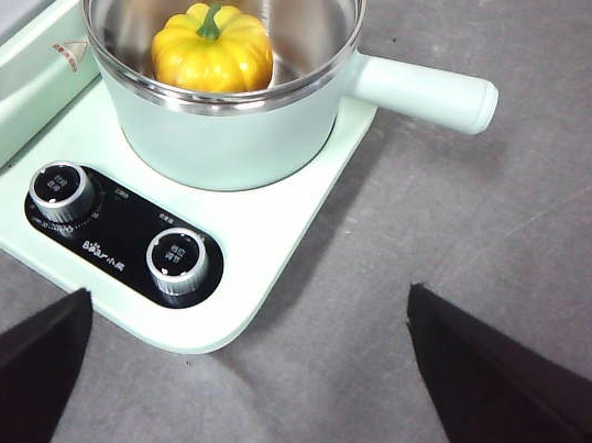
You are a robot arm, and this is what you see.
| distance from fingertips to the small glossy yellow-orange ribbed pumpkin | 22.4 cm. |
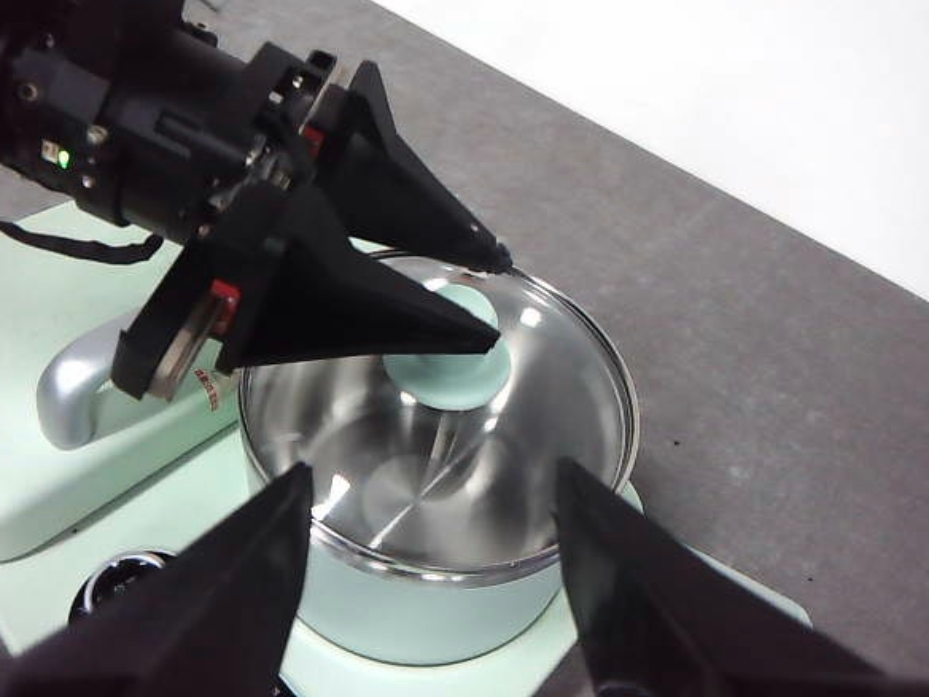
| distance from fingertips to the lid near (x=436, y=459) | 22.9 cm. |
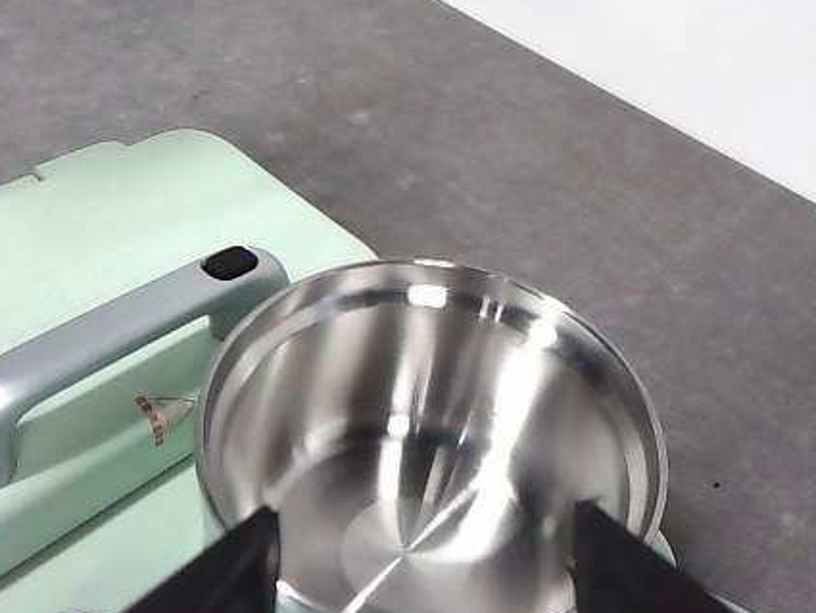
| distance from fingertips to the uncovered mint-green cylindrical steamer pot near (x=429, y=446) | 24.3 cm. |
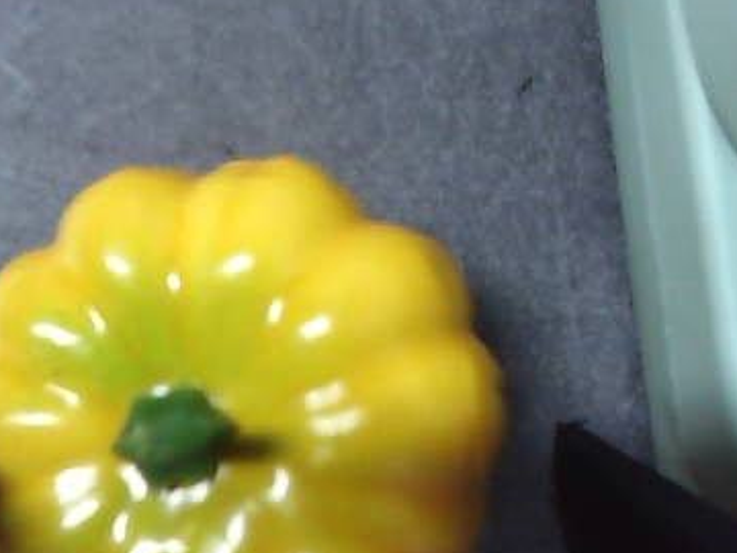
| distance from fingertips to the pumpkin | 2.2 cm. |
